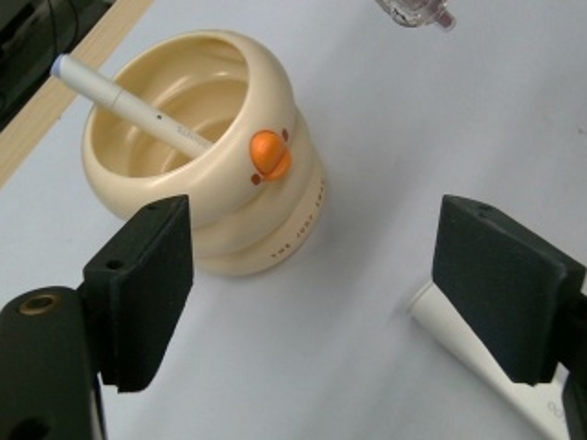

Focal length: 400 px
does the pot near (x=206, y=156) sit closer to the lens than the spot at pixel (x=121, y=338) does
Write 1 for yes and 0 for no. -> 0
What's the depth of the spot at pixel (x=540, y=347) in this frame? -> Around 2.9 inches
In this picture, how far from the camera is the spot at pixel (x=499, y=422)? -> Around 6.8 inches
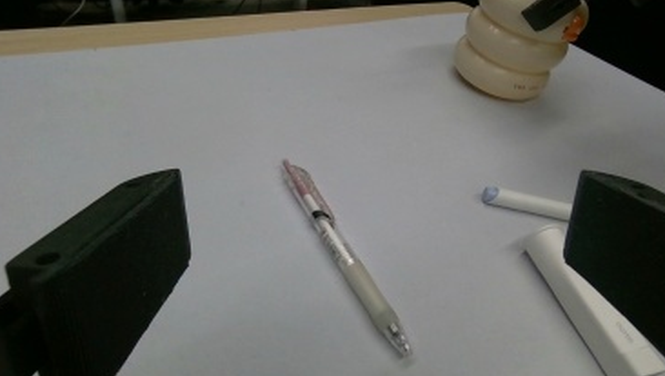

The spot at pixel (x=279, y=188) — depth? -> Around 10.5 inches
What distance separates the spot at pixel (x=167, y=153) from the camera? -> Around 10.8 inches
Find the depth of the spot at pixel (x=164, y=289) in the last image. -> Around 3.1 inches
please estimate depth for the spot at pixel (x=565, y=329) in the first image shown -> Around 2.9 inches
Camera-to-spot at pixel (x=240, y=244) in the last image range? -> Around 9.0 inches
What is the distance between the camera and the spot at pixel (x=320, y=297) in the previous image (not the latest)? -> Around 8.6 inches
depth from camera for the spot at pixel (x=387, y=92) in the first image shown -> Around 10.3 inches
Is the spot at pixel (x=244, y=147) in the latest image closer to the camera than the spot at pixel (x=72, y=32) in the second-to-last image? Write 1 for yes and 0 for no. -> 1
